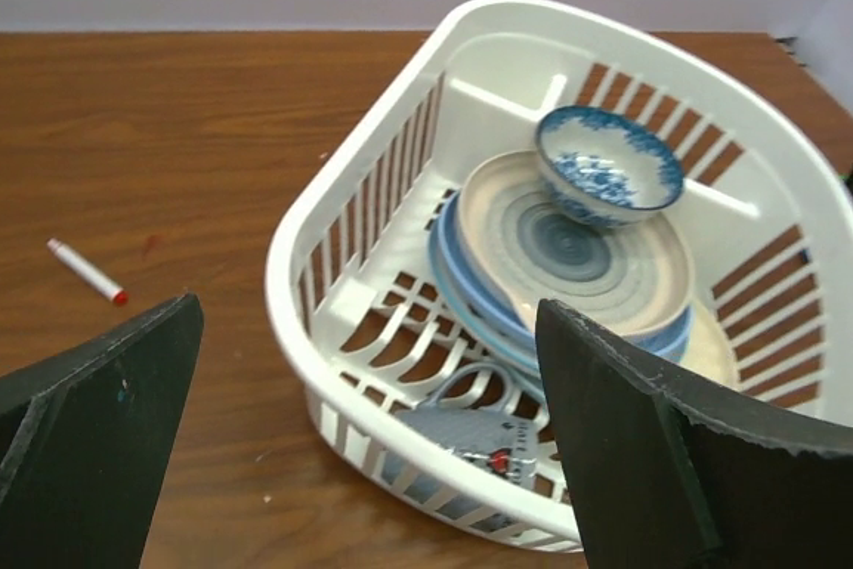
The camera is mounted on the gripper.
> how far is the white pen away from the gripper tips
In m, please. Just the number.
0.380
